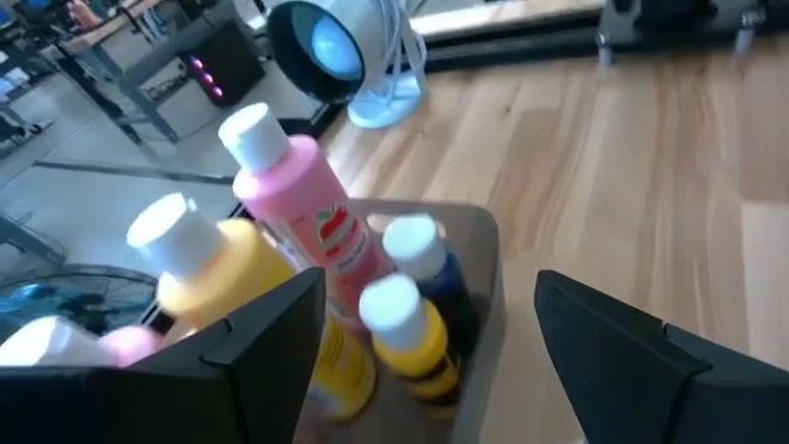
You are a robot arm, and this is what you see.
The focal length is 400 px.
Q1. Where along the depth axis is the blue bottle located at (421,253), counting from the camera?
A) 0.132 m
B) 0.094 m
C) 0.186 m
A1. C) 0.186 m

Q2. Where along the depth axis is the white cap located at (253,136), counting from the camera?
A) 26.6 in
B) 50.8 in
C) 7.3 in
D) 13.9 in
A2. C) 7.3 in

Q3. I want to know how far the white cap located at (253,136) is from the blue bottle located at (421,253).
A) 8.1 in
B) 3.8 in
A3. B) 3.8 in

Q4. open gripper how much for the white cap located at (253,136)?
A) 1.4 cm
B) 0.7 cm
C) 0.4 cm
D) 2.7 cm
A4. D) 2.7 cm

